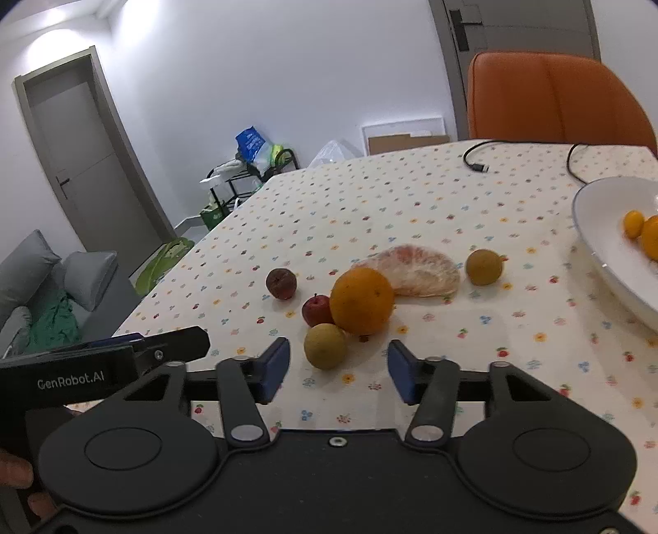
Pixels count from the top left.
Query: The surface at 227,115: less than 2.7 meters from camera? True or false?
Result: True
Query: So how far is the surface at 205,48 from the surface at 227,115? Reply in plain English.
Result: Looks like 0.51 meters.
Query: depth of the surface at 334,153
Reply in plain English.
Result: 1.53 meters from the camera.
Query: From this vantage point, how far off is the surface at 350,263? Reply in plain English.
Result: Roughly 0.26 meters from the viewpoint.
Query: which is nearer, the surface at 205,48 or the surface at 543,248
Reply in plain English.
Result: The surface at 543,248, I think.
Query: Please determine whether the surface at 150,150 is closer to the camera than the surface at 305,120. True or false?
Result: False
